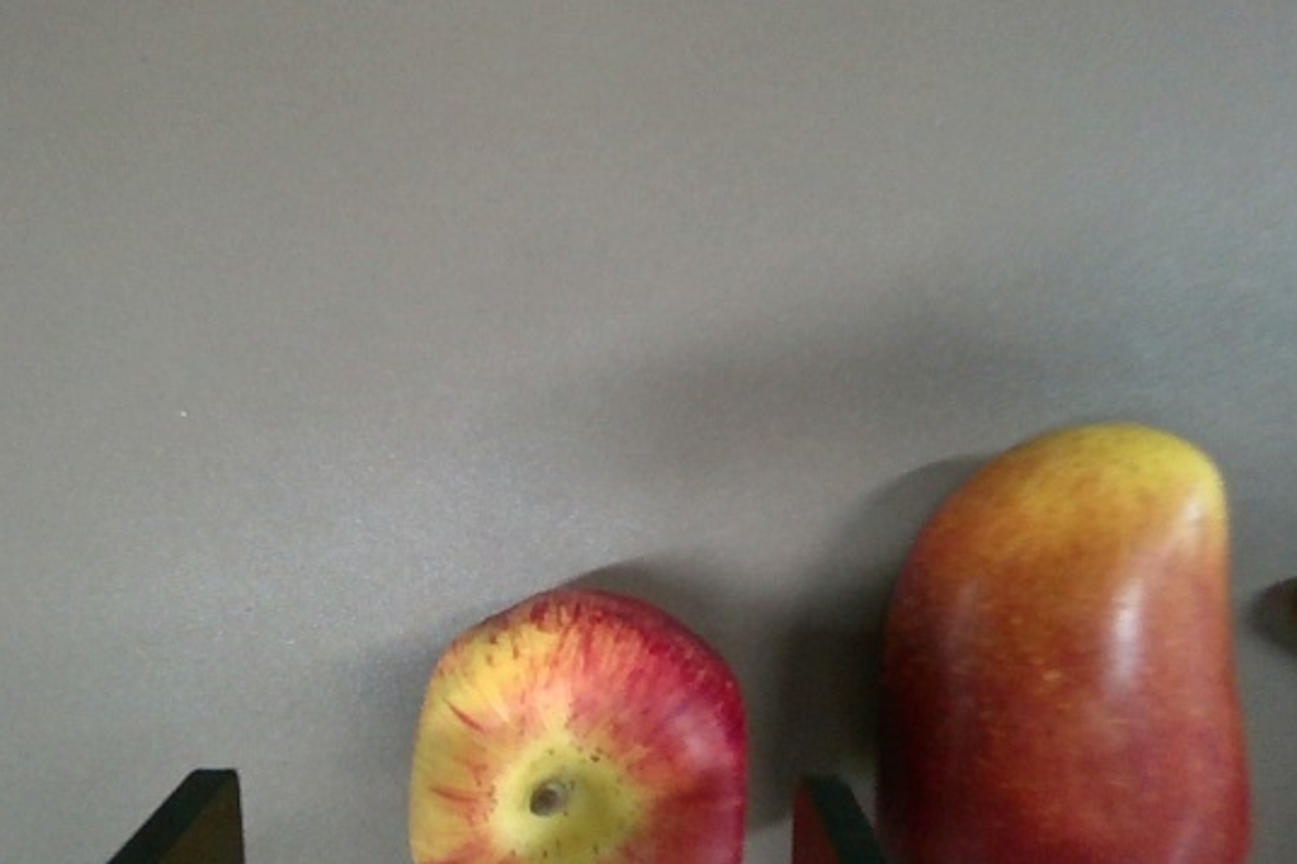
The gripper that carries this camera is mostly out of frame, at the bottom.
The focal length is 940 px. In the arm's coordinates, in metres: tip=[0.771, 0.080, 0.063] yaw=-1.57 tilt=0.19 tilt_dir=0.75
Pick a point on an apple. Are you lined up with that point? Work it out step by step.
Apple: at (577, 809)
Going straight down, the gripper lands at: (520, 820)
Error right in the image ≈ 0.010 m
Error up in the image ≈ 0.001 m
Image right, in the arm's axes = (cos(yaw), sin(yaw)) = (cos(-1.57), sin(-1.57)) = (0.001, -1.000)
Image up, in the arm's axes = (-sin(yaw), cos(yaw)) = (1.000, 0.001)
Move = error right · image right + error up · image up = 0.010 · (0.001, -1.000) + 0.001 · (1.000, 0.001) = (0.001, -0.010) m
New position = tip + move = (0.771, 0.080) + (0.001, -0.010) = (0.772, 0.070) m
Length of the move = √(0.001² + (-0.010)²) = 0.010 m
Lined up (within 0.02 m)? 0.010 < 0.02, so yes
